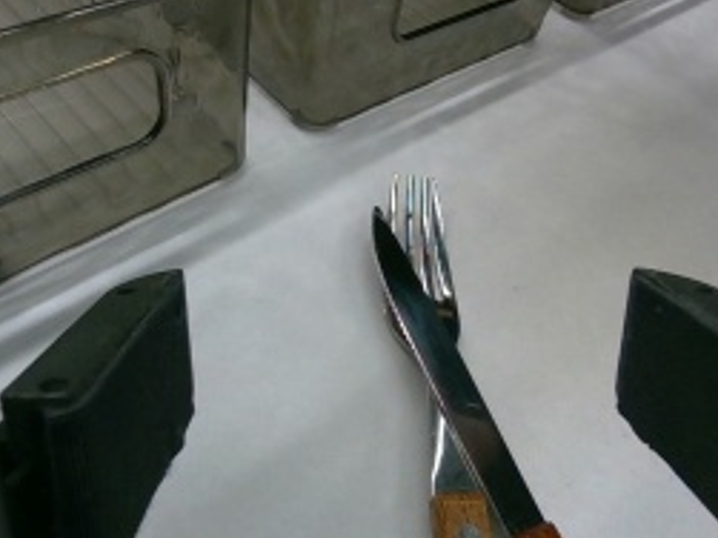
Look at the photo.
Not the pixel distance, the real one: how far is the point at (330, 118) from the knife at pixel (439, 350), in centimetres?

The distance separating the point at (330, 118) and the knife at pixel (439, 350) is roughly 10.9 cm.

Is the point at (190, 190) in front of the knife at pixel (439, 350), as seen from the camera? Yes or no?

no

Find the depth of the point at (127, 485). Report lengths in centimetres.

The point at (127, 485) is at a depth of 7.6 cm.

Estimate depth: the point at (52, 362). Report lengths in centimetres.

In this image, the depth of the point at (52, 362) is roughly 7.1 cm.

Distance, the point at (52, 362) to the point at (705, 442), in centimetres?

Measured in 3D, the distance from the point at (52, 362) to the point at (705, 442) is 8.2 cm.

Estimate how far from the lens the point at (464, 456) is. Report lengths in centimetres.

The picture puts the point at (464, 456) at a depth of 16.2 cm.

what is distance of the point at (330, 118) to the camera
Report lengths in centimetres.

The point at (330, 118) lies at roughly 24.2 cm from the camera.

